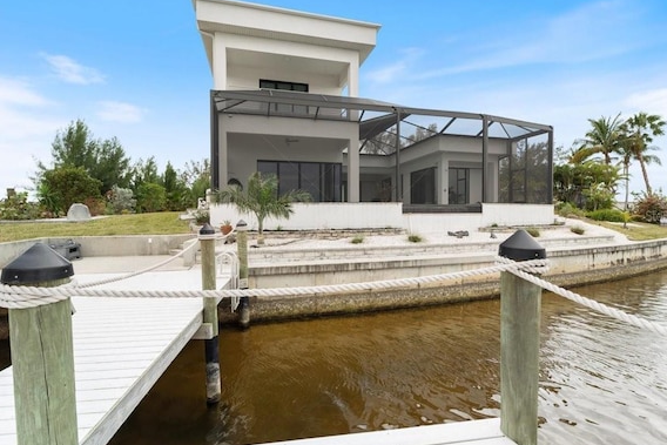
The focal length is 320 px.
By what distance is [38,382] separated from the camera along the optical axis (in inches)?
49.1

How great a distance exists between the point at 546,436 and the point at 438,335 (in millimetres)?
3000

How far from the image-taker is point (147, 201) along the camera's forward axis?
2113 centimetres

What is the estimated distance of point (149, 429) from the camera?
3.88 meters

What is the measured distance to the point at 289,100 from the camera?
1259 centimetres

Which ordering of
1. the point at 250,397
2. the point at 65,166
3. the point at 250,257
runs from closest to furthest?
the point at 250,397 → the point at 250,257 → the point at 65,166

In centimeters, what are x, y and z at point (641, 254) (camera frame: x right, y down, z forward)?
(1239, 126, 1315)

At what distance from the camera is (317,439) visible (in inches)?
72.5

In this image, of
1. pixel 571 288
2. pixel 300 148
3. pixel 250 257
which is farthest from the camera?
pixel 300 148

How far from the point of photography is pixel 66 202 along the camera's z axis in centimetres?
1799

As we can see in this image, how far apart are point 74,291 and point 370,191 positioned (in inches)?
797

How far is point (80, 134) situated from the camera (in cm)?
2482

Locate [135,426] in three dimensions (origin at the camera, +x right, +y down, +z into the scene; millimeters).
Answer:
(-2415, 2486, 3935)

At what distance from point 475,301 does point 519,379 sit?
8185mm

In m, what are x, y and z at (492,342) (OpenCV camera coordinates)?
(3.12, 2.34, 6.41)

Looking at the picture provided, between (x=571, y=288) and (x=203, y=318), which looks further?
(x=571, y=288)

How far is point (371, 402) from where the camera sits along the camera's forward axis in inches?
175

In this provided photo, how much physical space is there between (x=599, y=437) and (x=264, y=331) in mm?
5397

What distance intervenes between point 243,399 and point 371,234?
8555 millimetres

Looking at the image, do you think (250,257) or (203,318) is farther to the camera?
(250,257)

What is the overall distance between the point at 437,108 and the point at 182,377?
48.4ft

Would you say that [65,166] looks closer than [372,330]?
No

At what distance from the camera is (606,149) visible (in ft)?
102
